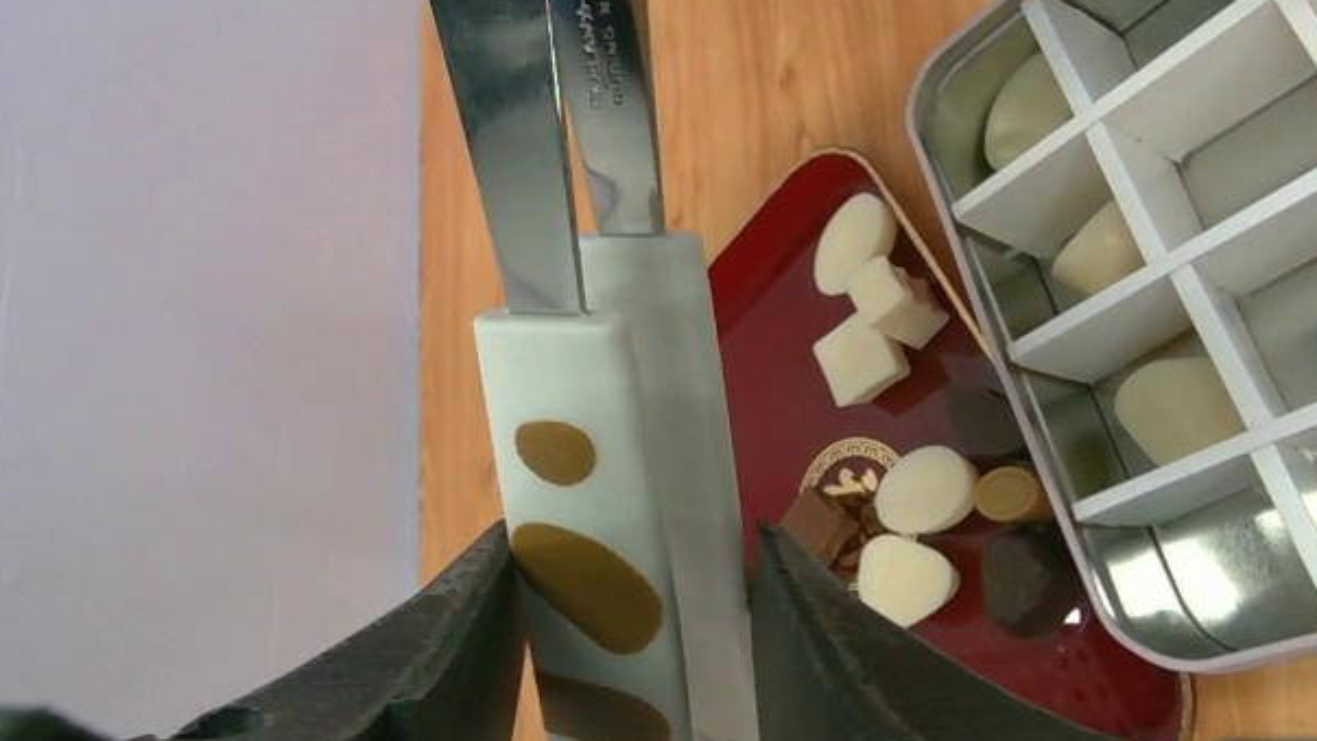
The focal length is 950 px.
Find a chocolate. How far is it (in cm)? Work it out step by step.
Position in the image: (1034, 584)
Endpoints: (1012, 533), (1045, 632)
Apparent size = √((1045 − 1012)² + (632 − 533)²) = 104 px
Real size ≈ 3.2 cm
Distance from the camera = focal length × real size ÷ apparent size = 950 × 3.2 ÷ 104 = 29.2 cm
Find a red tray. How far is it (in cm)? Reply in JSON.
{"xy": [807, 442], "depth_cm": 36.9}
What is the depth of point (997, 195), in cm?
25.9
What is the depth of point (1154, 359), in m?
0.255
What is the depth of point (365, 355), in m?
0.620
